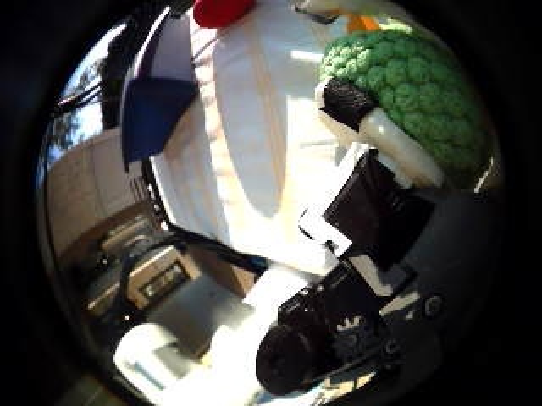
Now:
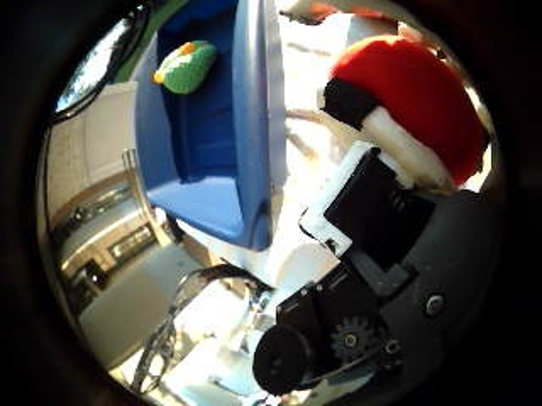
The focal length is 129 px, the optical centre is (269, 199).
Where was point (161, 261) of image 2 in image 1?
[194, 294]
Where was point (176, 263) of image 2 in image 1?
[208, 293]
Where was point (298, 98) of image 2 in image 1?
[199, 46]
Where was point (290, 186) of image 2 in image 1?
[204, 90]
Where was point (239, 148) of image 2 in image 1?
moved
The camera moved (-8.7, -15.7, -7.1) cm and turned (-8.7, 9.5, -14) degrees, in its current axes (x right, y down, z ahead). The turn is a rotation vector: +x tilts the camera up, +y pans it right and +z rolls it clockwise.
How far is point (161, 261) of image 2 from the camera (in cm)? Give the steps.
Match in image 1: (194, 294)
Lens distortion: too large to triangulate
Estimated depth ≈ 275.8 cm
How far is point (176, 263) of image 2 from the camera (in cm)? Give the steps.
Match in image 1: (208, 293)
Lens distortion: too large to triangulate
Estimated depth ≈ 285.9 cm
